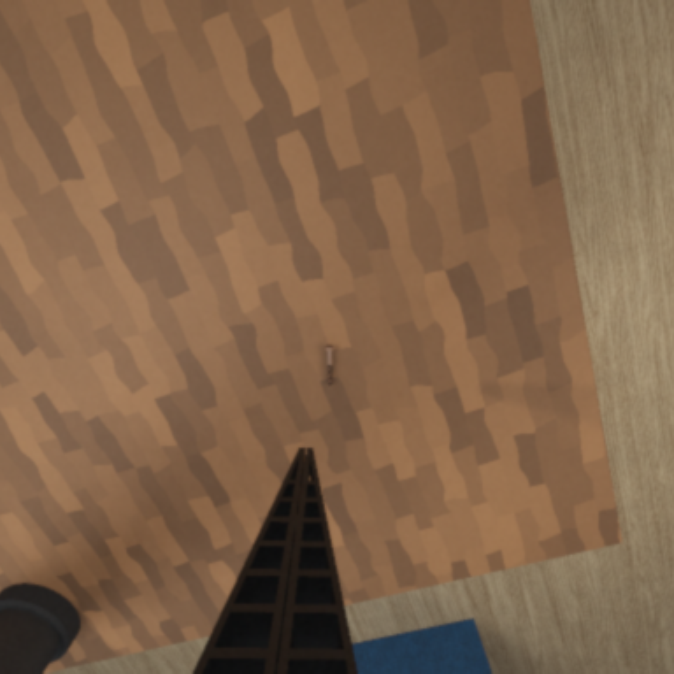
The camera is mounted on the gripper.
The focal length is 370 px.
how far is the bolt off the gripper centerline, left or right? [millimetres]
Right: 10mm
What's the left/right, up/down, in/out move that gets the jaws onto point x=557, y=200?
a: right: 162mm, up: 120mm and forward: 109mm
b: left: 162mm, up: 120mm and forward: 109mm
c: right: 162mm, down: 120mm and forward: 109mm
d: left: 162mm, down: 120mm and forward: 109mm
a
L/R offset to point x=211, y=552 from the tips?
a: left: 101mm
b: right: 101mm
a
